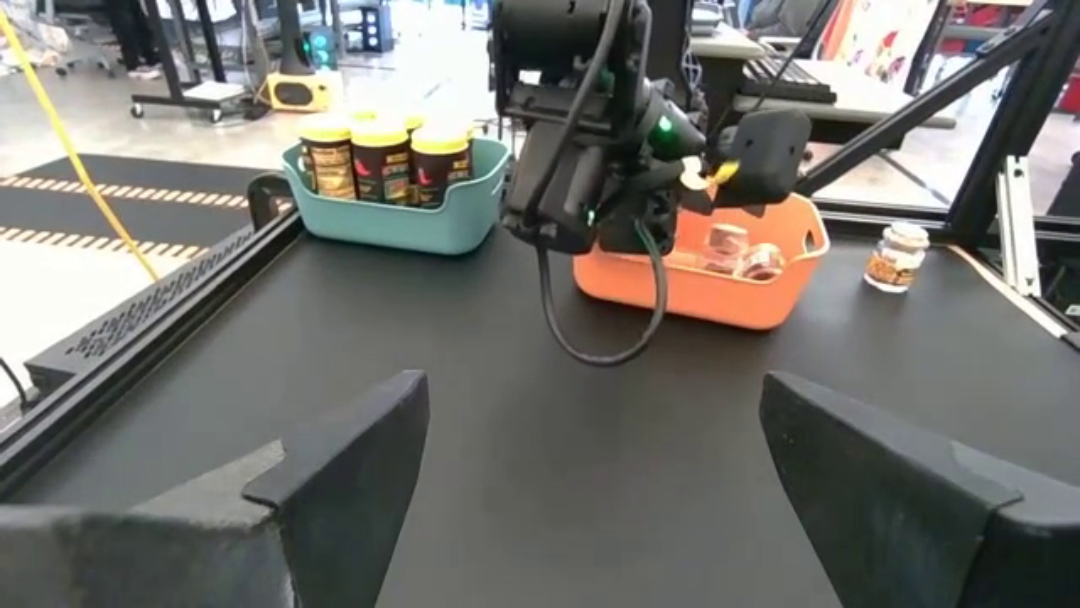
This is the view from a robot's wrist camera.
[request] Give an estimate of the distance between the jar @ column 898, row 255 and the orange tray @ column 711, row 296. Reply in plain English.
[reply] Around 8.4 inches.
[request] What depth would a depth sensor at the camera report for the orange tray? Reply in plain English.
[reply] It's 17.3 inches away.
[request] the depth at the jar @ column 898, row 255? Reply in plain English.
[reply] About 20.0 inches from the camera.
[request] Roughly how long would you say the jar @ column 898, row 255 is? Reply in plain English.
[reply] 2.6 inches.
